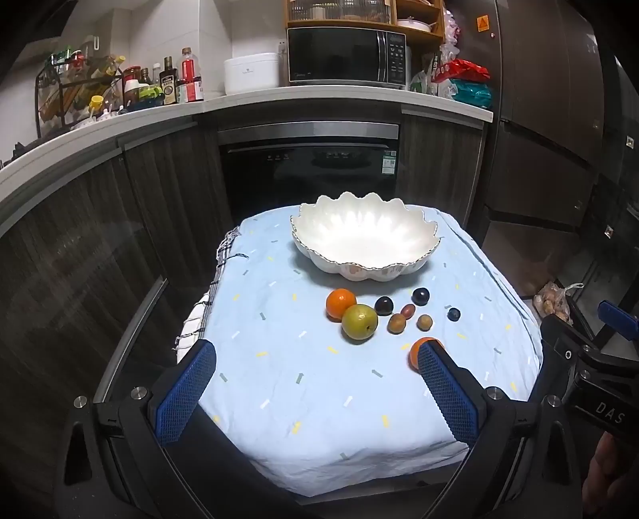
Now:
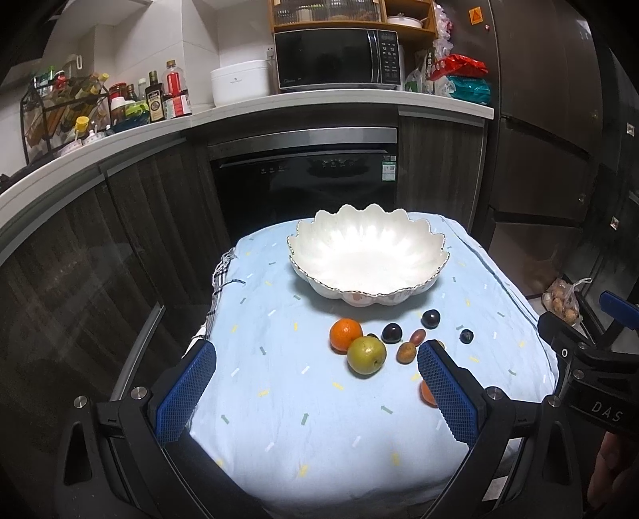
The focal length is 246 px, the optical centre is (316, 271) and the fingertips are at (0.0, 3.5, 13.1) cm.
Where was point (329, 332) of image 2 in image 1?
[326, 301]
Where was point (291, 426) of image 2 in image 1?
[286, 385]
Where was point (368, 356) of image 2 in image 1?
[361, 321]
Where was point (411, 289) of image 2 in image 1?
[402, 266]
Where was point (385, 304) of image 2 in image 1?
[379, 280]
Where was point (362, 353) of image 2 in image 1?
[355, 318]
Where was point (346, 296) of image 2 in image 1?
[343, 269]
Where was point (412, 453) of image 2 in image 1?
[401, 417]
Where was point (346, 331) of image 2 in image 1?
[341, 299]
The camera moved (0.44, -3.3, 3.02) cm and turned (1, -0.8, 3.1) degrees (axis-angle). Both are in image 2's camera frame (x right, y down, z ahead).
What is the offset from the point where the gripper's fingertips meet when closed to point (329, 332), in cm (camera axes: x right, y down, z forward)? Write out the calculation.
Match in image 1: (326, 301)
Lens distortion: too large to triangulate
Depth by eye ≈ 31.3 cm
Right of the camera ≈ 1.8 cm
Down from the camera ≈ 8.0 cm
Offset = (right, down, depth) - fingertips = (1.8, 8.0, 31.3) - (0.0, 3.5, 13.1) = (1.8, 4.5, 18.2) cm
Is that point where the fingertips would close? no
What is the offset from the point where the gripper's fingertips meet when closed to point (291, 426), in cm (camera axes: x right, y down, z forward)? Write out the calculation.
Match in image 1: (286, 385)
Lens distortion: too large to triangulate
Depth by eye ≈ 23.6 cm
Right of the camera ≈ -2.8 cm
Down from the camera ≈ 17.6 cm
Offset = (right, down, depth) - fingertips = (-2.8, 17.6, 23.6) - (0.0, 3.5, 13.1) = (-2.8, 14.1, 10.5) cm
Is that point where the fingertips would close? no
